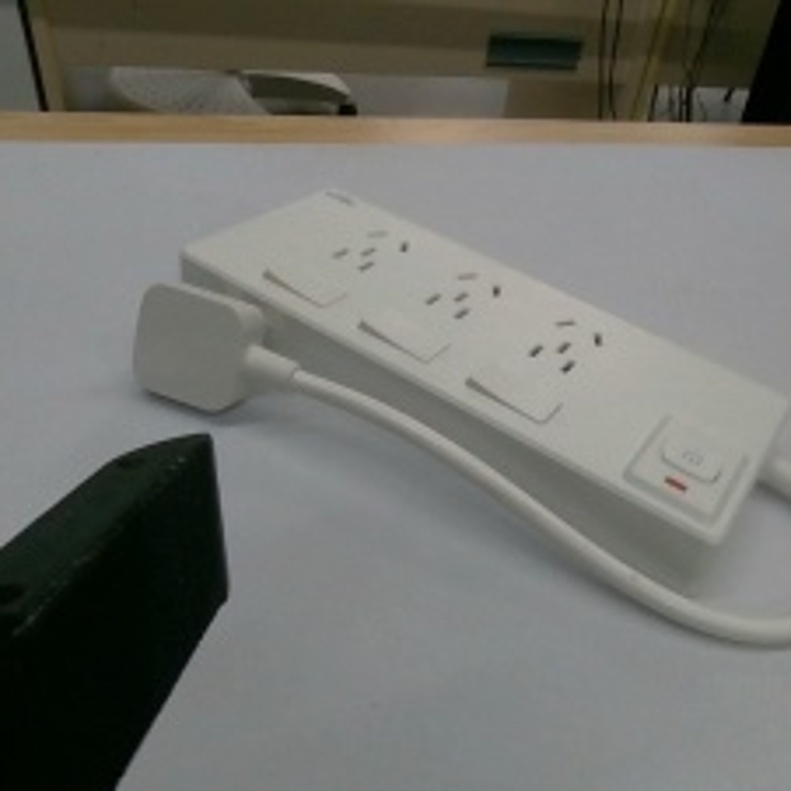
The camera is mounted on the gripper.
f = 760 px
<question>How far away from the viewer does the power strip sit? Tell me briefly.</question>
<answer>Approximately 0.239 m.</answer>
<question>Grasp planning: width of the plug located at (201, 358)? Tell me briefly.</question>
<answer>Somewhere near 0.050 m.</answer>
